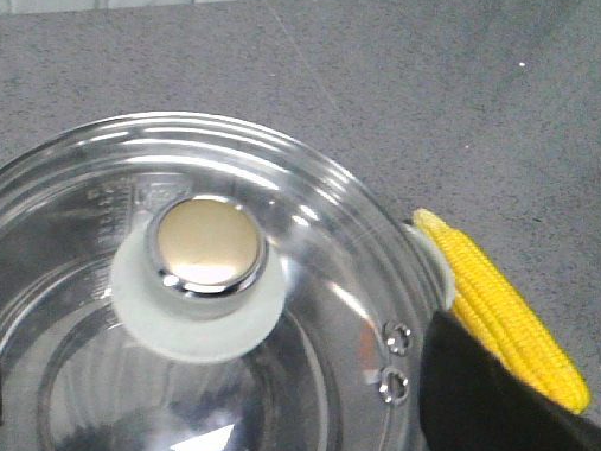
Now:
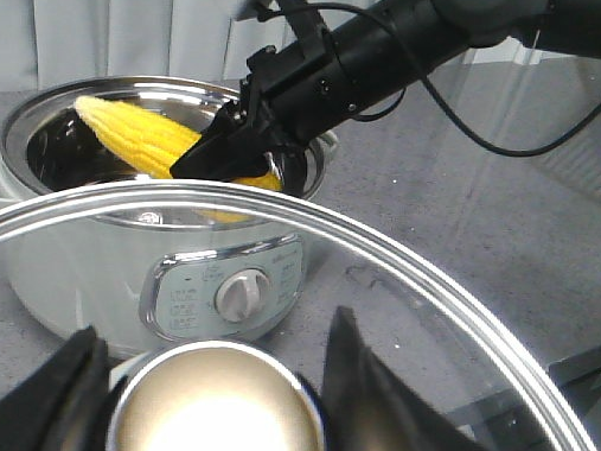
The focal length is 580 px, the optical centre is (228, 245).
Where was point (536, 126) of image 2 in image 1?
out of view
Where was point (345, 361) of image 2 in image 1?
on the gripper
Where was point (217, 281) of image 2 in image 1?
out of view
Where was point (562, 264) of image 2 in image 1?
out of view
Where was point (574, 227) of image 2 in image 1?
out of view
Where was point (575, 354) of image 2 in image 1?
out of view
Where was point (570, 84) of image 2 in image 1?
out of view
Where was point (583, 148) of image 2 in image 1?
out of view
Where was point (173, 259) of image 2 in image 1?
out of view
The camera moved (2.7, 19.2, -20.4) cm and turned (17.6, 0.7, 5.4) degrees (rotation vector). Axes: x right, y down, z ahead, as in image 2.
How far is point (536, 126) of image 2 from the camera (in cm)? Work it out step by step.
Match in image 1: out of view, so can't triangulate
Depth ~ 92.0 cm
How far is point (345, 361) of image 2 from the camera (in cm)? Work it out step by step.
Match in image 1: it moves with the camera, so can't triangulate
Depth ~ 10.9 cm
